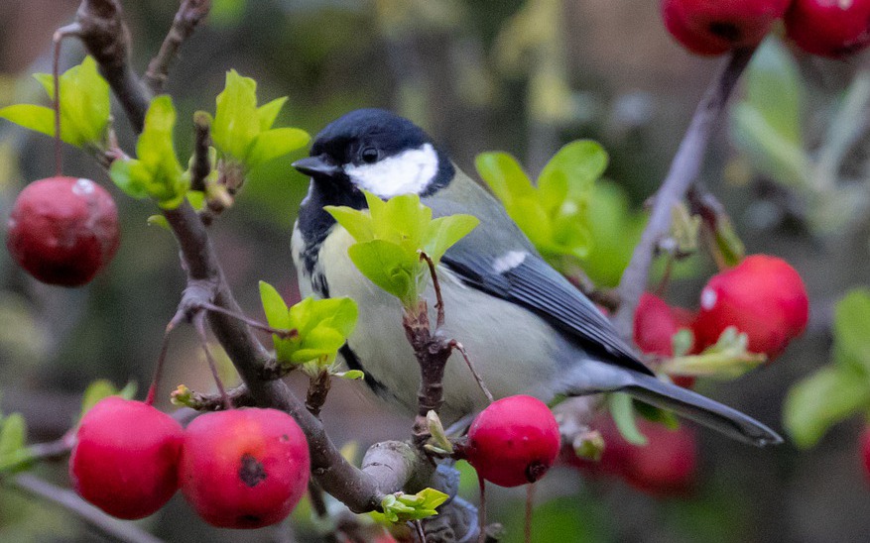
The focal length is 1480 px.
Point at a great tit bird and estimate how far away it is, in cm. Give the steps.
Pixel: (475, 287)
Edge pixels: (297, 168), (777, 442)
Size in pixels = sqrt((777 - 297)^2 + (442 - 168)^2) = 553 px
True size: about 15.7 cm
Distance = focal length * true size / size in pixels = 1480 * 15.7 / 553 = 42.0 cm
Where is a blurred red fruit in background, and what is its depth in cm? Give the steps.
Pixel: (754, 304)
Edge pixels: (697, 315), (807, 296)
Size in pixels = sqrt((807 - 697)^2 + (315 - 296)^2) = 112 px
True size: about 2.9 cm
Distance = focal length * true size / size in pixels = 1480 * 2.9 / 112 = 38.3 cm
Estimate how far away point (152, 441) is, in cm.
28.5
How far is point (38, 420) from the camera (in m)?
0.545
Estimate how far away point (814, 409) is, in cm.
43.3
